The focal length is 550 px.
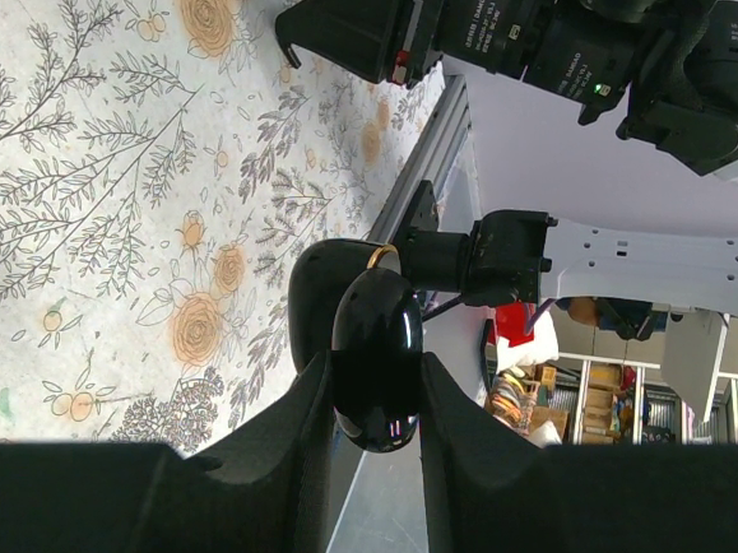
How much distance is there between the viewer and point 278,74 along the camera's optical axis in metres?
0.36

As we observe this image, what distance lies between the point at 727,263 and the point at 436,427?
0.45 m

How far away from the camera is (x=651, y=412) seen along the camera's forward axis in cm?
396.0

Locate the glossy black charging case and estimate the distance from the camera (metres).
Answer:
(376, 345), 0.130 metres

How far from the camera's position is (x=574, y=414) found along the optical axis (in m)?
3.94

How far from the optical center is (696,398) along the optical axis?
105.1 cm

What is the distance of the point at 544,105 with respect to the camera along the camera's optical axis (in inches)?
29.47

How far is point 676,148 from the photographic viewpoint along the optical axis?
0.30 metres

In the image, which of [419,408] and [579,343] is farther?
[579,343]

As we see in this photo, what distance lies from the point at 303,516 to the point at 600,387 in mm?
4395

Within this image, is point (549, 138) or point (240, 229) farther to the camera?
point (549, 138)

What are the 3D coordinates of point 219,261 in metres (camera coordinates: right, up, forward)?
(-0.087, 0.008, 0.323)

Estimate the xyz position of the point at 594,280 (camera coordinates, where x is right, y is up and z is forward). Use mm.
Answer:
(199, -4, 474)

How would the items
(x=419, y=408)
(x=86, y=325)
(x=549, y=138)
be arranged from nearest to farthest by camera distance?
(x=419, y=408) < (x=86, y=325) < (x=549, y=138)

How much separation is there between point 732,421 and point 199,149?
15.156 feet

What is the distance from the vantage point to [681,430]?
386.6 centimetres

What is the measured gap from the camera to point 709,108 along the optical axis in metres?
0.29

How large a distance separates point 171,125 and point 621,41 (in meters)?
0.24
